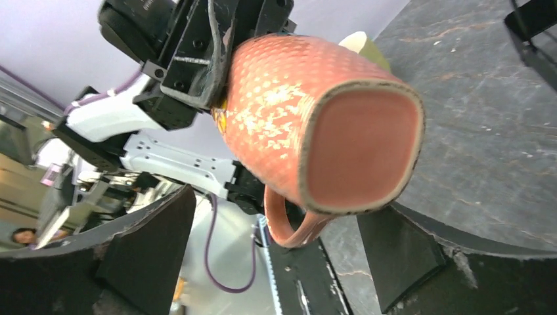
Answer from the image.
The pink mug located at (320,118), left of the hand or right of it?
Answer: right
